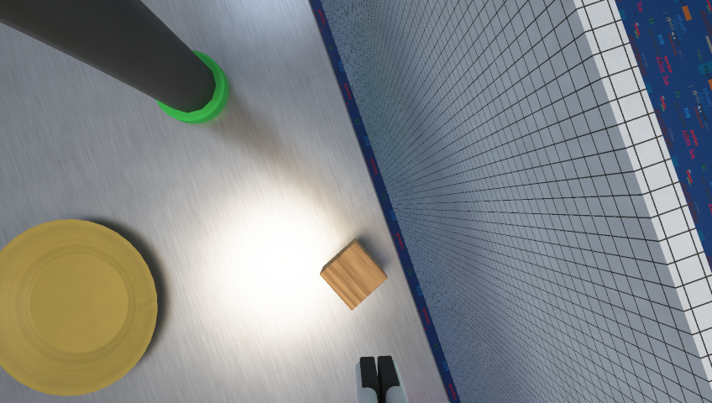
> Calculate the distance from the plate at <73, 307> to the block at <353, 274>.
About 365 millimeters
> In terms of distance from the camera, does the spot at pixel <340, 43> exceed the block at <353, 274>? Reply YES or NO.
YES
> dist the spot at pixel <430, 360> to the spot at pixel <340, 43>?
About 999 millimeters
> Distance of the spot at pixel <214, 323> relative to the spot at pixel <114, 302>?
About 129 millimeters
> Please estimate how far the spot at pixel <211, 53> lies from the spot at pixel <486, 306>.
About 520 millimeters
> Can you tell how far the plate at <73, 307> is from the camera?
About 475 millimeters
> Please tell me the depth of the spot at pixel <214, 323> as seen from the camera.
About 482 millimeters
